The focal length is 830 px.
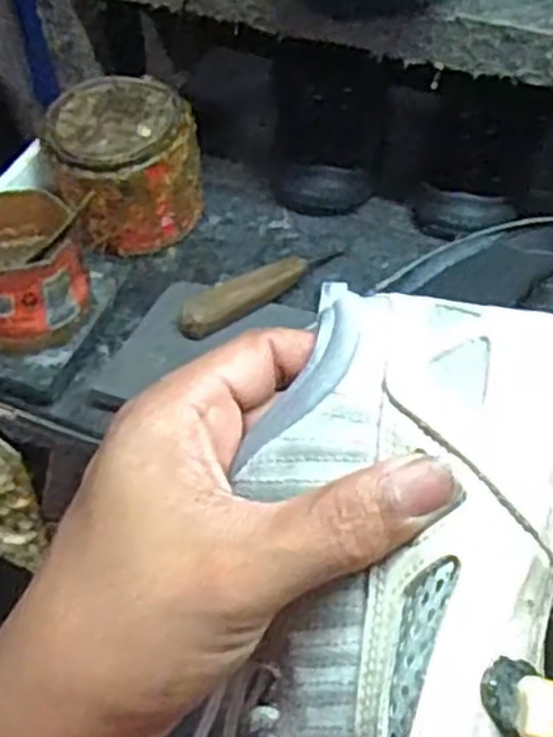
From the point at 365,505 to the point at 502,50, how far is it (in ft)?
1.247

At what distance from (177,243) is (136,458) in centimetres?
44.8

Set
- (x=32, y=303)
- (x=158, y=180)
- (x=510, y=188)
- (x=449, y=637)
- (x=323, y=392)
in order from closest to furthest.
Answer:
(x=449, y=637), (x=323, y=392), (x=32, y=303), (x=158, y=180), (x=510, y=188)

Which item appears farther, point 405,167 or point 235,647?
point 405,167

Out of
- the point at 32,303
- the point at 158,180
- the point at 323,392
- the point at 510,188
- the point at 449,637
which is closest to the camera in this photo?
the point at 449,637

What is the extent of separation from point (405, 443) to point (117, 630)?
0.090 m

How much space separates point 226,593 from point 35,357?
0.393 metres

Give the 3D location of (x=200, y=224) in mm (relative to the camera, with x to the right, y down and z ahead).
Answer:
(-60, -115, 661)

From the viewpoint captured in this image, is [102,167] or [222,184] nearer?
[102,167]

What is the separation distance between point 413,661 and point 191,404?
89mm

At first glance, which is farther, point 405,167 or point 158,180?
point 405,167

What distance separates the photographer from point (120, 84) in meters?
0.620

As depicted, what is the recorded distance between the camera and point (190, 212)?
0.640 metres

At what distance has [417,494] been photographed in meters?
0.215

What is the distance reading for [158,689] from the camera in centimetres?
20.7

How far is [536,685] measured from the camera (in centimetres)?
19.3

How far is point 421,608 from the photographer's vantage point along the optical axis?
0.212 metres

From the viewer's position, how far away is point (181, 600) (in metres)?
0.204

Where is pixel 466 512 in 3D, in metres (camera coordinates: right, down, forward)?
(0.050, 0.038, 0.218)

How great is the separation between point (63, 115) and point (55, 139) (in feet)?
0.075

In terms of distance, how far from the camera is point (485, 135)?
2.273 ft

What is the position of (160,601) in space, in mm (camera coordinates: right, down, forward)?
(-28, 56, 204)

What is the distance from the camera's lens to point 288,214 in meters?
0.661
